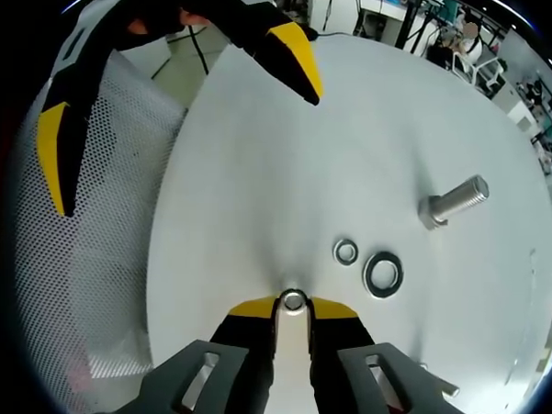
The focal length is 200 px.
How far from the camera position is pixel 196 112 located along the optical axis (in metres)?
0.187

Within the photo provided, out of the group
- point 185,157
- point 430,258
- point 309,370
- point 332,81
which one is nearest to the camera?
point 309,370

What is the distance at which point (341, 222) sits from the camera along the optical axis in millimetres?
138

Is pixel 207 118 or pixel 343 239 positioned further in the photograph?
pixel 207 118

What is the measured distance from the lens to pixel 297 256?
0.430 feet

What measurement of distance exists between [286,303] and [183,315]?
3.14 inches

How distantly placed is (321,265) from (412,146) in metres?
0.157

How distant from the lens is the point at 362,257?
128 mm

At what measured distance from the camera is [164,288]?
0.127m

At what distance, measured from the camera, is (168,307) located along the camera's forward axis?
12.2cm

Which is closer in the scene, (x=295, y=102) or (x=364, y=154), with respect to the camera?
(x=364, y=154)

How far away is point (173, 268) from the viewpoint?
5.21 inches

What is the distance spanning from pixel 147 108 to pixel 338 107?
19.7 centimetres

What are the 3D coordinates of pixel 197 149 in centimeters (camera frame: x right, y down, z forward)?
(-7.4, -5.5, 16.8)

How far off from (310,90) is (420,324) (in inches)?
7.29

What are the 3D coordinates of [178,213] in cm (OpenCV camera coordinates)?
(-8.1, 0.5, 14.8)

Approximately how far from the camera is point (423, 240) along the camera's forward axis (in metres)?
0.128

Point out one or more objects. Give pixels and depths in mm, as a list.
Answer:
- small washer (295, 301): 120 mm
